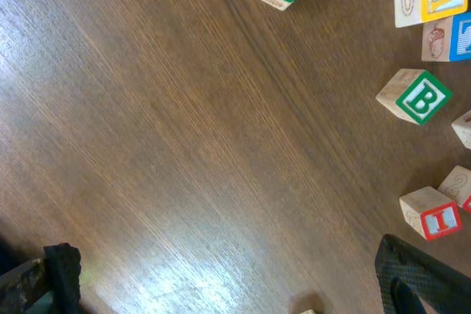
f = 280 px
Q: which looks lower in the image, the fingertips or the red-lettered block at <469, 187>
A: The fingertips
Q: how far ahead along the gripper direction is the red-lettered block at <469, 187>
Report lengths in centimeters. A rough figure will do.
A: 13 centimeters
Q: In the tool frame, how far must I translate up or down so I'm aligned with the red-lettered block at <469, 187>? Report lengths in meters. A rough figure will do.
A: Down: 0.05 meters
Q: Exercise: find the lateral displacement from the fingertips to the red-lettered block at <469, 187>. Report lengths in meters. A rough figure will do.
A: Right: 0.21 meters
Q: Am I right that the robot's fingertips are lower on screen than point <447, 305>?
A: No
